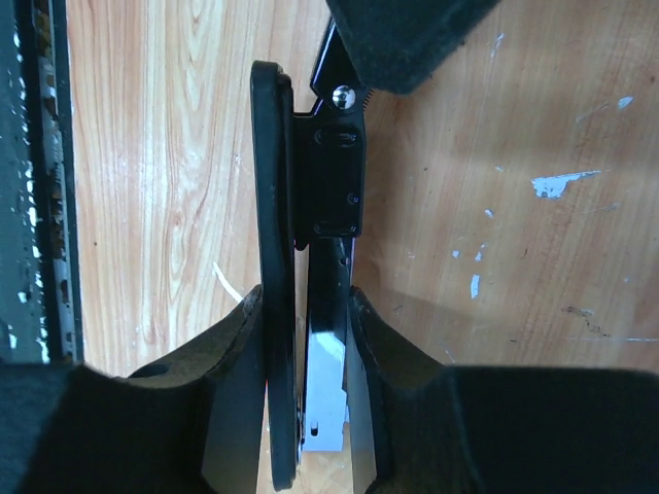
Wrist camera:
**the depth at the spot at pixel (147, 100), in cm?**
18.4 cm.

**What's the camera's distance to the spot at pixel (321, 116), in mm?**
116 mm.

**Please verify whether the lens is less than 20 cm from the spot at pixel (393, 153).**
Yes.

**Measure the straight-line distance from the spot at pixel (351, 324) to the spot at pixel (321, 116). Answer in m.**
0.060 m.

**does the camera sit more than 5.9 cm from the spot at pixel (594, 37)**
Yes.

